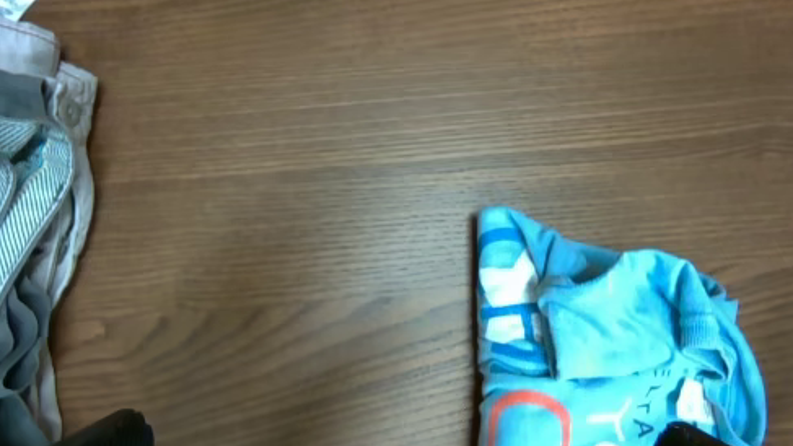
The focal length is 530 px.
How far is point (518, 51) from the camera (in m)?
0.38
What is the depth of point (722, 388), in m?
0.34
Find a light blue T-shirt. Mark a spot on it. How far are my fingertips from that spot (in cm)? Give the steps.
Where the fingertips would meet: at (400, 440), depth ≈ 9.5 cm
Light blue T-shirt: at (616, 352), depth ≈ 30.6 cm
Forward = object depth − fingertip depth = 30.6 − 9.5 = 21.1 cm
Right of the fingertips ≈ 12.3 cm
Down from the fingertips ≈ 2.4 cm
Total distance = √(forward² + right² + down²) = √(21.1² + 12.3² + 2.4²) = 24.5 cm
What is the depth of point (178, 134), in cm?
35.4
